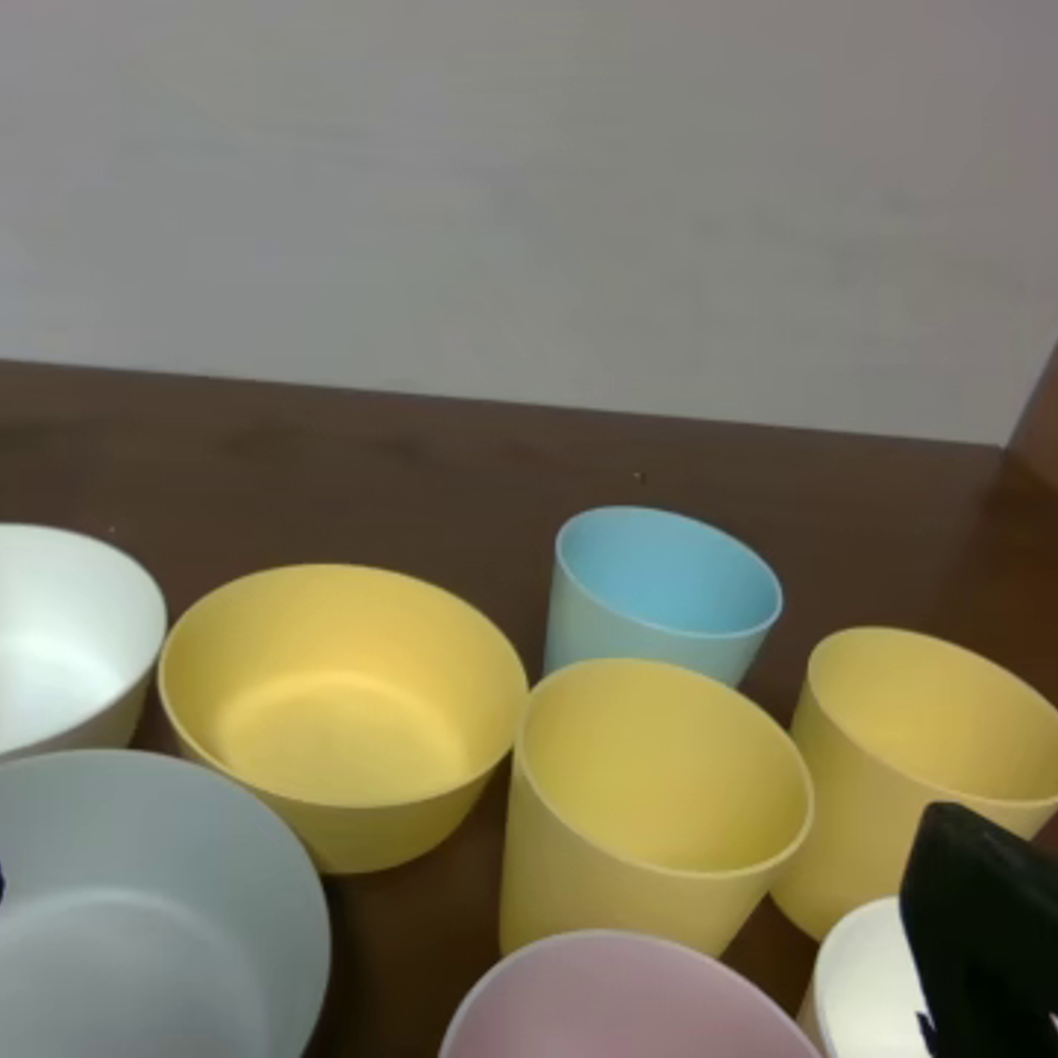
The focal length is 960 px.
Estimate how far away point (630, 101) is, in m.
0.534
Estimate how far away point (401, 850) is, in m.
0.290
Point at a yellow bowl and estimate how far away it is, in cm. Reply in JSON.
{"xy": [342, 680], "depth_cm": 36.6}
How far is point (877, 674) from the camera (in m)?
0.304
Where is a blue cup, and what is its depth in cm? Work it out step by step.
Location: (668, 592)
Edges: (554, 589), (780, 600)
Span in pixels = sqrt((780 - 554)^2 + (600 - 589)^2) = 226 px
Real span: about 7.5 cm
Depth = focal length * real span / span in pixels = 960 * 7.5 / 226 = 31.9 cm
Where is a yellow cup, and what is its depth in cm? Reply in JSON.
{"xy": [662, 797], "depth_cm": 28.3}
